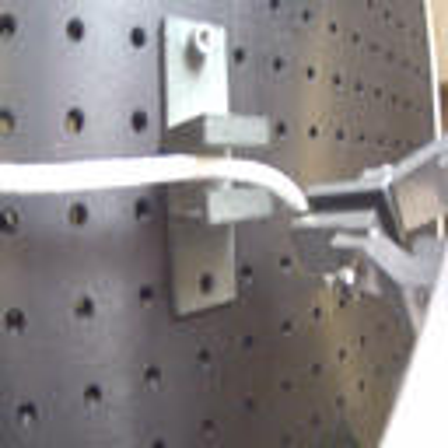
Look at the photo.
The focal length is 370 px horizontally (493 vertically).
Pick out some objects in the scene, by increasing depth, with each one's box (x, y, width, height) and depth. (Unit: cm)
- metal bracket: [164, 18, 109, 297]; 12.2 cm
- metal bolt: [189, 24, 25, 36]; 14.1 cm

